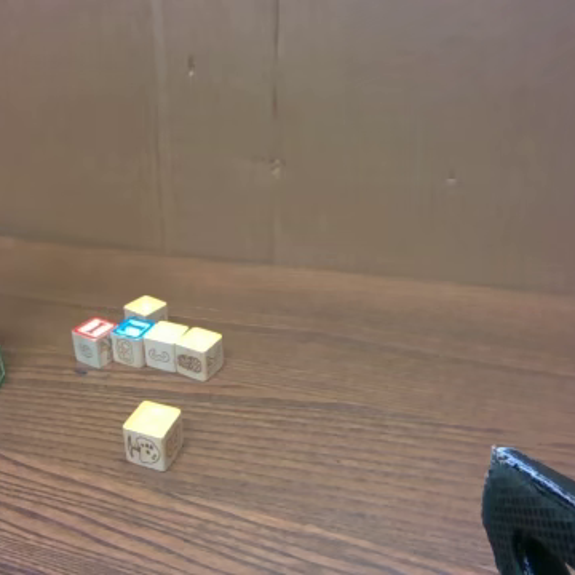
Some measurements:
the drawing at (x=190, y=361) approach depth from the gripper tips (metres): 0.293
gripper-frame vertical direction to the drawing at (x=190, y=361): down
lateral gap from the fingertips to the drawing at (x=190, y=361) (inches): left 1.4
